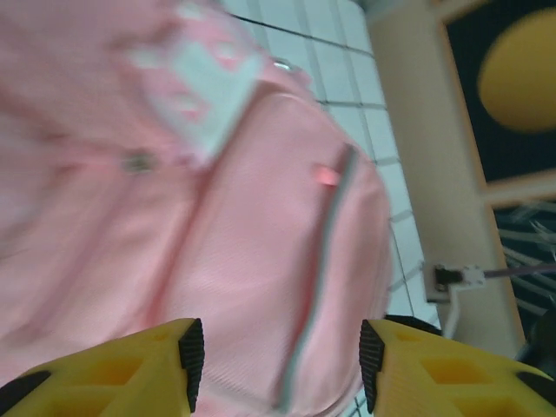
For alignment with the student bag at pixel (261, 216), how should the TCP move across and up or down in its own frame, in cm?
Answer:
You'd move 1.2 cm to the left and 3.3 cm down.
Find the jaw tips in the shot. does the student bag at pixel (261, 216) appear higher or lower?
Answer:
In the shot, the student bag at pixel (261, 216) appears higher than the jaw tips.
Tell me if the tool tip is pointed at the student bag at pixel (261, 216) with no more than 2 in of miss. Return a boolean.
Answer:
True
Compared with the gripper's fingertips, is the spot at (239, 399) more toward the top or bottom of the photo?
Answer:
The spot at (239, 399) is closer to the bottom edge than the gripper's fingertips.
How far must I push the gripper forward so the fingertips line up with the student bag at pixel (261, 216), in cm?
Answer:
It's 13.4 cm.
